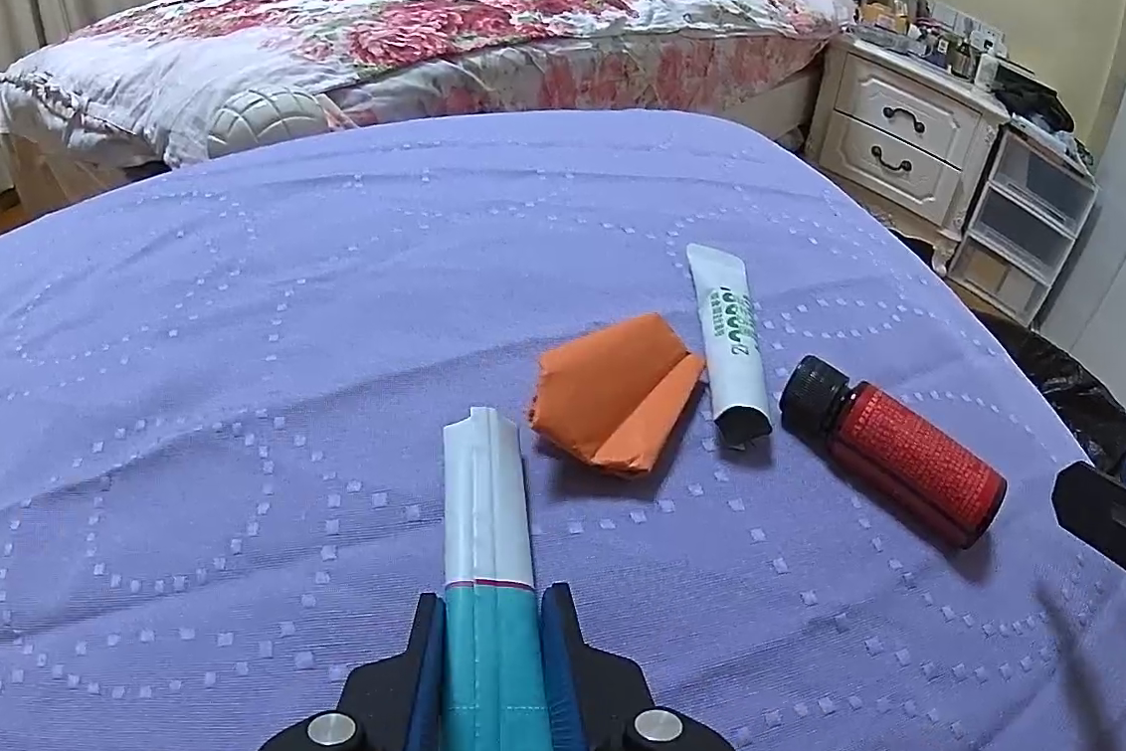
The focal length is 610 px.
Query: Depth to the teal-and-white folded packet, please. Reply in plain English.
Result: It's 12.3 cm away.
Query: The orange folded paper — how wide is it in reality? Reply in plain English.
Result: About 3.9 cm, judging by the image.
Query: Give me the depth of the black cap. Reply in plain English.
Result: 15.1 cm or so.
